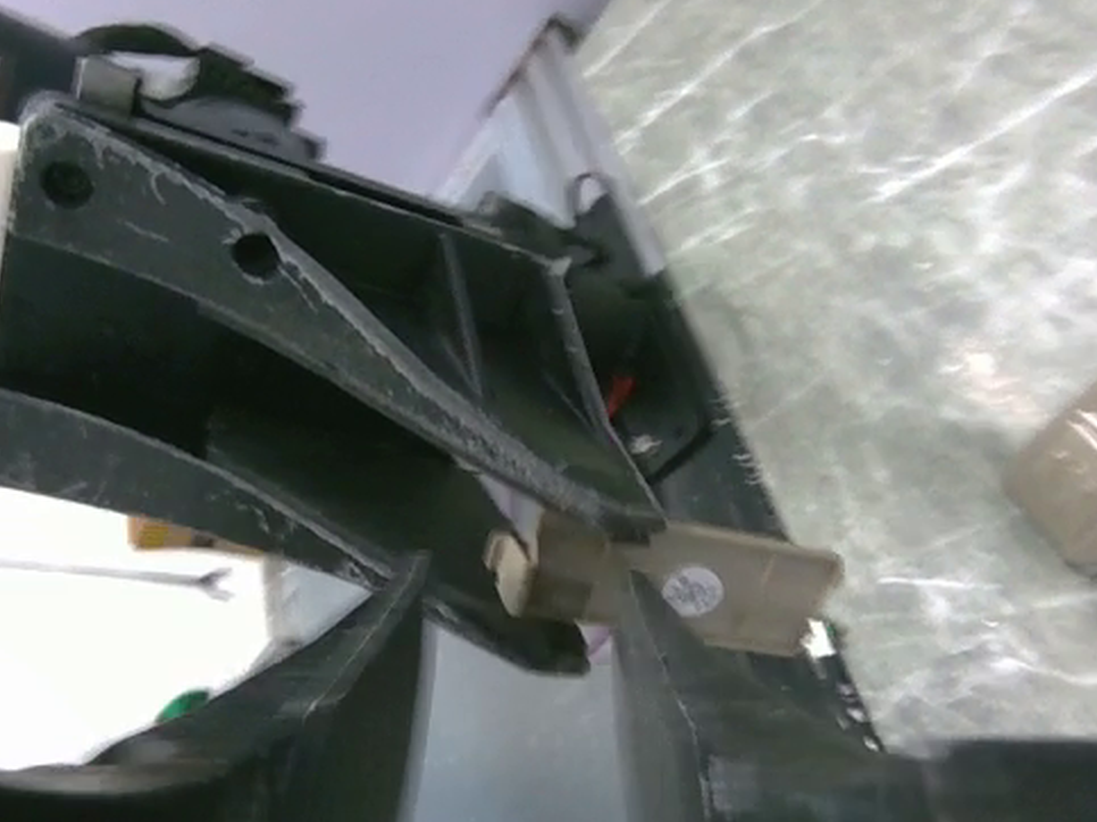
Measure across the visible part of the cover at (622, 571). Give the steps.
Physical span ≈ 6.2 cm
Edges: (487, 551), (823, 603)
Span in pixels = sqrt((823 - 487)^2 + (603 - 551)^2) = 340 px
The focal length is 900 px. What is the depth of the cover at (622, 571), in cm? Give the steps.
Depth = focal length * physical span / span in pixels = 900 * 6.2 / 340 = 16.4 cm
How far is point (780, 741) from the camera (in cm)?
7.7
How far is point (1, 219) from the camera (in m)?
0.17
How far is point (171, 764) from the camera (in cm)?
7.0
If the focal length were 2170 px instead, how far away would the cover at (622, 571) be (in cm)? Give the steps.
Depth = focal length * physical span / span in pixels = 2170 * 6.2 / 340 = 39.6 cm
